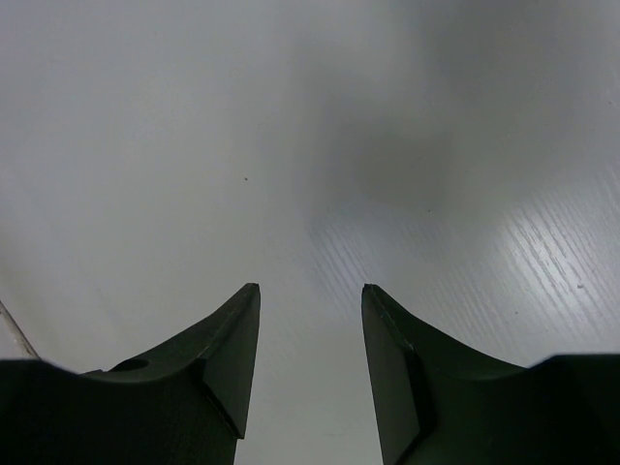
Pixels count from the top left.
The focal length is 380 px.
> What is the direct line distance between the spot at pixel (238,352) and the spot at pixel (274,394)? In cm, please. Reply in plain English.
Straight-line distance, the spot at pixel (238,352) to the spot at pixel (274,394): 17.5 centimetres.
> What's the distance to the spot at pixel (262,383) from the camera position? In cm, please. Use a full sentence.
The spot at pixel (262,383) sits 26.3 centimetres from the camera.
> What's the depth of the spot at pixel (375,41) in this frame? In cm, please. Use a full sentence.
The distance between the lens and the spot at pixel (375,41) is 17.1 centimetres.
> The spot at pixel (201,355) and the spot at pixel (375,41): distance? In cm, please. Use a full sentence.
The direct distance between the spot at pixel (201,355) and the spot at pixel (375,41) works out to 15.5 centimetres.
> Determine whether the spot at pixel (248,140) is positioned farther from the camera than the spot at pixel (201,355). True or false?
true
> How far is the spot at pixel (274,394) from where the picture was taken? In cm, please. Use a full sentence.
The distance from the camera to the spot at pixel (274,394) is 26.2 centimetres.
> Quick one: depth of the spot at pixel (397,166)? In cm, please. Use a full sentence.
The spot at pixel (397,166) is at a depth of 18.4 centimetres.
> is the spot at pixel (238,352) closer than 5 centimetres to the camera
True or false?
false
